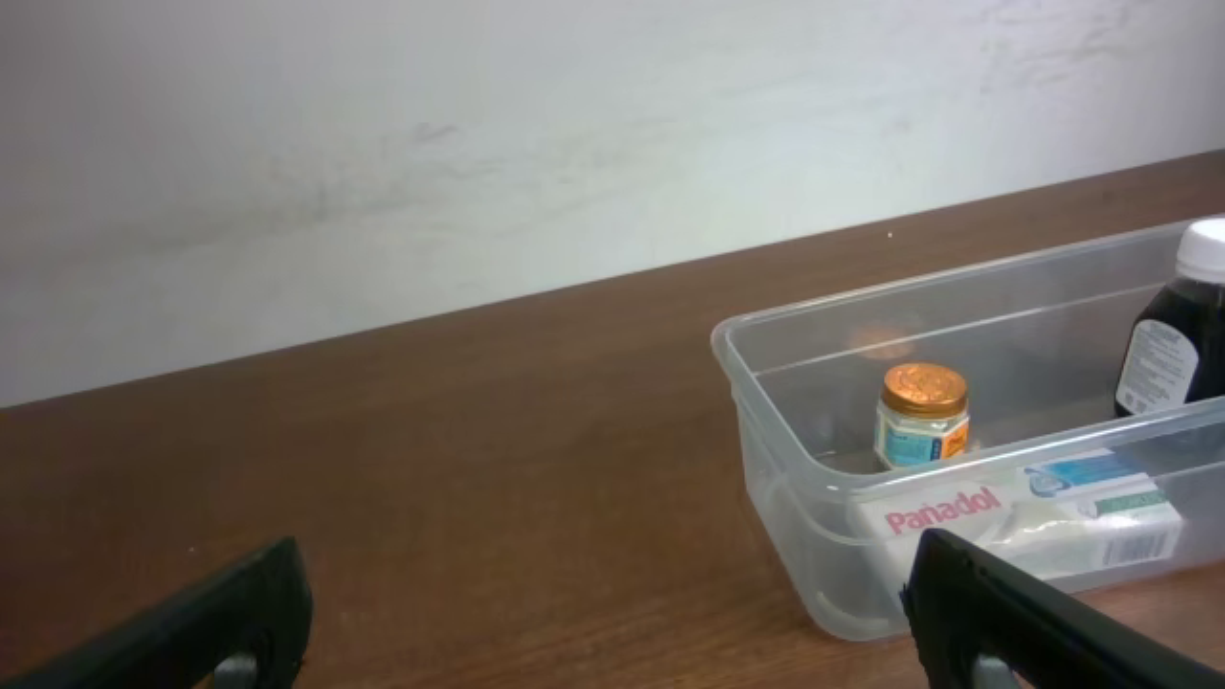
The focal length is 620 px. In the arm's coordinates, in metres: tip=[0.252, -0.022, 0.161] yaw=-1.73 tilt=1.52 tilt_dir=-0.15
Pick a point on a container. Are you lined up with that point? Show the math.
Container: pixel (1019, 318)
Going straight down, the gripper lands: below the picture
Gap right in the picture ≈ 0.207 m
Gap up in the picture ≈ 0.233 m
Picture right, in the arm's axes = (cos(yaw), sin(yaw)) = (cos(-1.73), sin(-1.73)) = (-0.159, -0.987)
Picture up, in the arm's axes = (-sin(yaw), cos(yaw)) = (0.987, -0.159)
Move = gap right × picture right + gap up × picture up = 0.207 × (-0.159, -0.987) + 0.233 × (0.987, -0.159) = (0.197, -0.241) m
Target = tip + move = (0.252, -0.022) + (0.197, -0.241) = (0.449, -0.263) m
Length of the move = √(0.197² + (-0.241)²) = 0.311 m
Lined up (within 0.02 m)? 0.311 ≥ 0.02, so no
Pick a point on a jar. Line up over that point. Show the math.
Jar: pixel (925, 400)
Going straight down, the gripper lands: below the picture
Gap right in the picture ≈ 0.140 m
Gap up in the picture ≈ 0.191 m
Picture right, in the arm's axes = (cos(yaw), sin(yaw)) = (cos(-1.73), sin(-1.73)) = (-0.159, -0.987)
Picture up, in the arm's axes = (-sin(yaw), cos(yaw)) = (0.987, -0.159)
Move = gap right × picture right + gap up × picture up = 0.140 × (-0.159, -0.987) + 0.191 × (0.987, -0.159) = (0.166, -0.169) m
Target = tip + move = (0.252, -0.022) + (0.166, -0.169) = (0.418, -0.191) m
Length of the move = √(0.166² + (-0.169)²) = 0.237 m
Lined up to begin with (within 0.02 m)? 0.237 ≥ 0.02, so no
